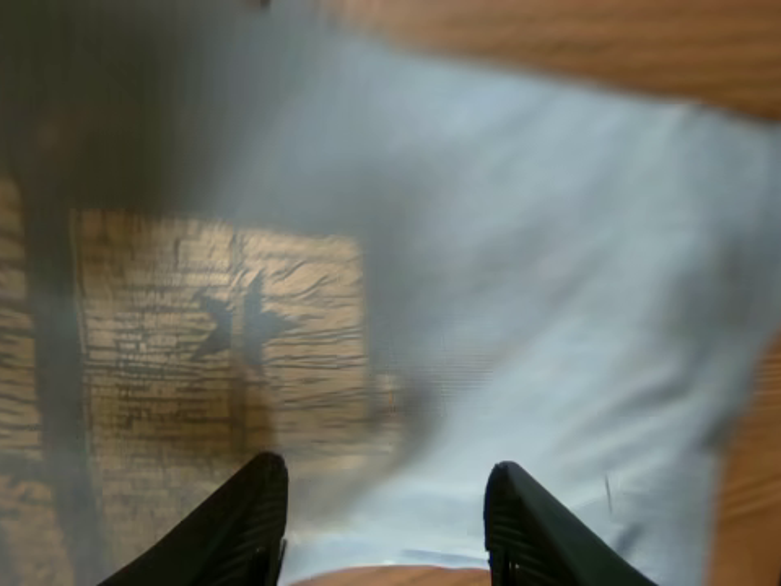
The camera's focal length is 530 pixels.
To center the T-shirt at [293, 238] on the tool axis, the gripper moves 2.7 centimetres left and 2.0 centimetres up.
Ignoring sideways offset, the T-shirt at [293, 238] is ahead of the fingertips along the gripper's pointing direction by 7.2 centimetres.
